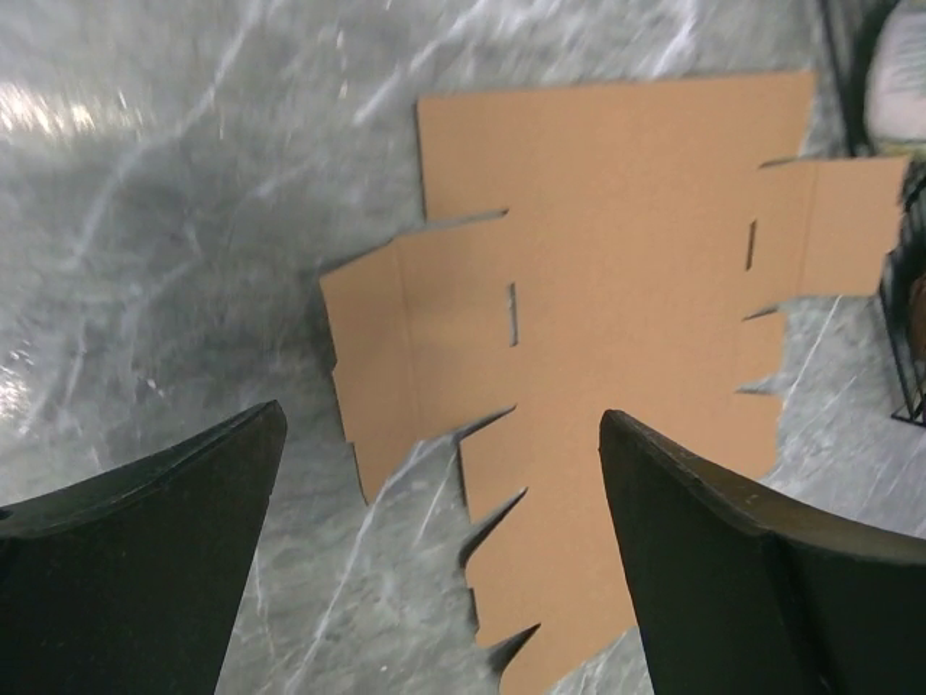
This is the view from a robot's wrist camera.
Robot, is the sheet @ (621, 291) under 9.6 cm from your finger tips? no
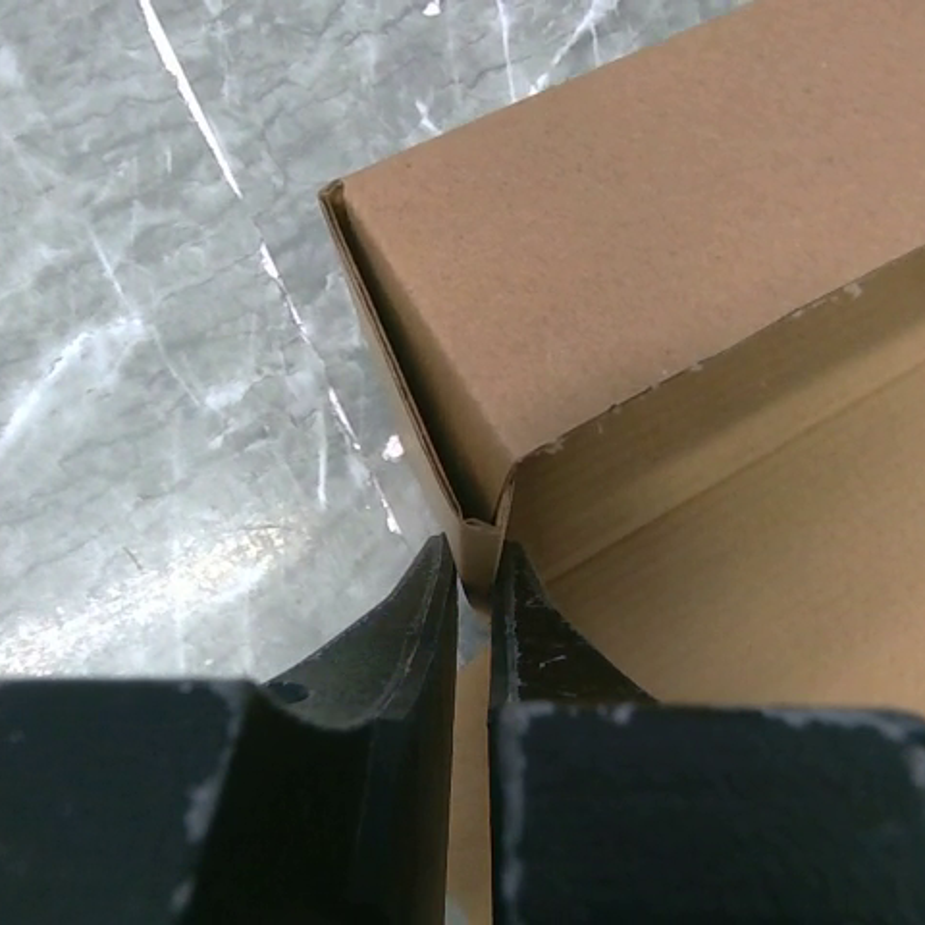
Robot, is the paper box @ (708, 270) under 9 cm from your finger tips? yes
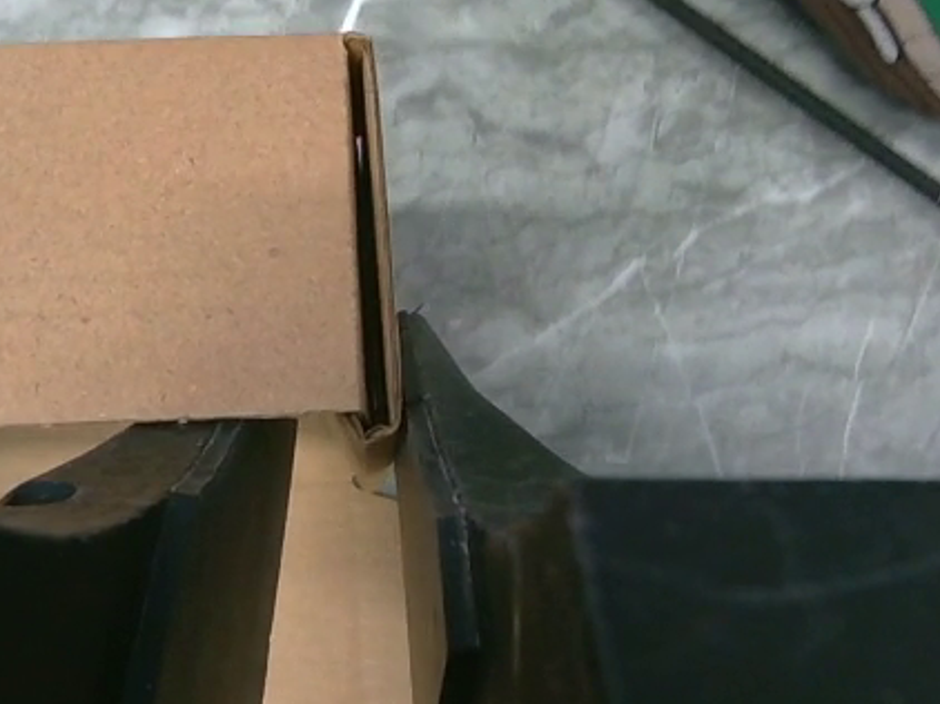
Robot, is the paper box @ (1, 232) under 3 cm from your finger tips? no
